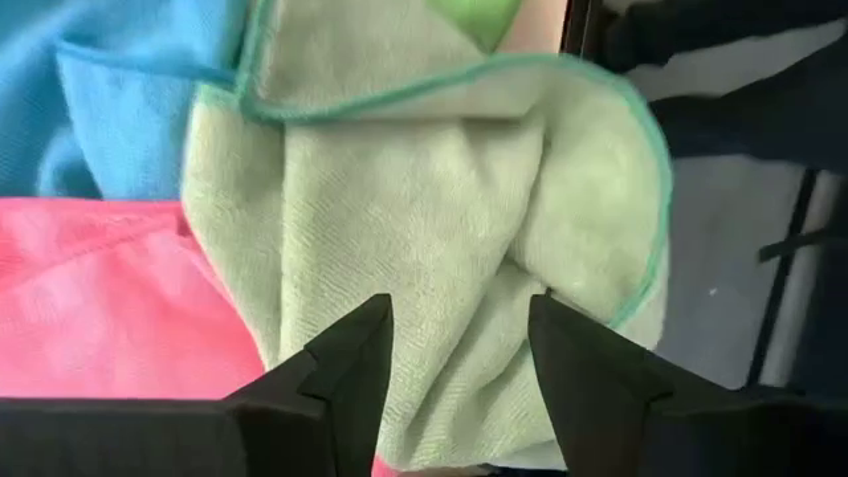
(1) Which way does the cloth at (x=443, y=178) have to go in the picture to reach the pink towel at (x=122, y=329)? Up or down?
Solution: Down.
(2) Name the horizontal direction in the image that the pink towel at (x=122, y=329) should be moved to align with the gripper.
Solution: Right.
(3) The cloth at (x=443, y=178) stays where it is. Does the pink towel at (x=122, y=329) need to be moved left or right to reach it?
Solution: Right.
